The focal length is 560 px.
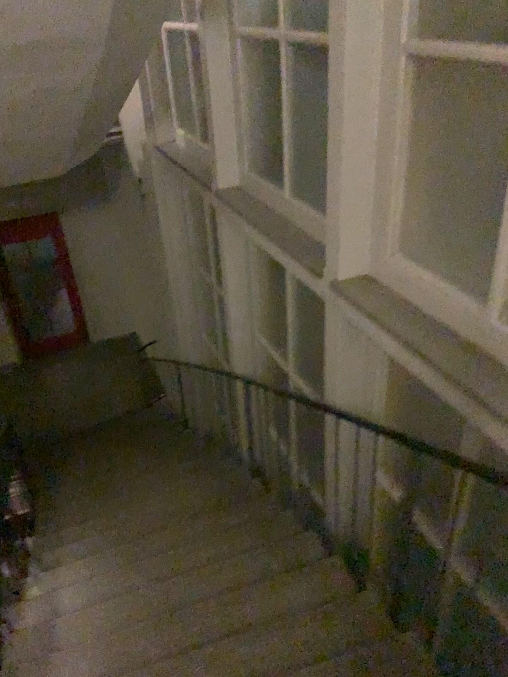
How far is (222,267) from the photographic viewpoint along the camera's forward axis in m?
4.39

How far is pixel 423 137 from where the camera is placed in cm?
211

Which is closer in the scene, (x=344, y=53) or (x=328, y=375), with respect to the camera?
(x=344, y=53)

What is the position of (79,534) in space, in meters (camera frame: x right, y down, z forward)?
(-1.17, 1.38, 3.80)

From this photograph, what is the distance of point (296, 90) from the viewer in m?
2.83

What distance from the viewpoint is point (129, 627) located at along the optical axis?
2.52m

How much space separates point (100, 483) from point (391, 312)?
11.1 feet

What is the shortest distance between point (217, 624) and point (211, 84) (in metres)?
3.19

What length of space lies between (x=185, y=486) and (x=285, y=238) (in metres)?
2.16

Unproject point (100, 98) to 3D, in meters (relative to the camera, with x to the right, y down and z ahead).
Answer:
(-1.04, -1.59, 3.82)

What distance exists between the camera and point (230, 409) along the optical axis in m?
4.77

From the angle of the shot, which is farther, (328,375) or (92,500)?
(92,500)

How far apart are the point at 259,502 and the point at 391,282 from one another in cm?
192

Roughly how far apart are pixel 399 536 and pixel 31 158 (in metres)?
4.00

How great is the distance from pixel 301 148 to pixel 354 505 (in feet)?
6.65

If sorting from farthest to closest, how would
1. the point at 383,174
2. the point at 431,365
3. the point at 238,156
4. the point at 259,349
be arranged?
the point at 259,349 → the point at 238,156 → the point at 383,174 → the point at 431,365

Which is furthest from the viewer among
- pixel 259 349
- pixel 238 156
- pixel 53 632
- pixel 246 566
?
pixel 259 349

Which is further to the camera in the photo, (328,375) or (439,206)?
(328,375)

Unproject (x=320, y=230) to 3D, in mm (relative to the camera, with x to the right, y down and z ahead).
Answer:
(367, -551, 3061)

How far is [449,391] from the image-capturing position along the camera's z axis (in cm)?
203

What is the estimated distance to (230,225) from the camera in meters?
4.14

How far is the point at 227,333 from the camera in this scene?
4.62m

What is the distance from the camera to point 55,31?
2762mm
